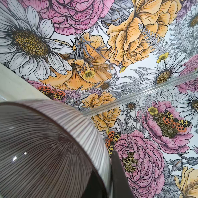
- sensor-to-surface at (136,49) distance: 50.5 centimeters
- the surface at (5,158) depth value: 10.8 centimeters
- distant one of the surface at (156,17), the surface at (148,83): the surface at (148,83)
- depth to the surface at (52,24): 36.6 centimeters
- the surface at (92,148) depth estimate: 6.3 centimeters
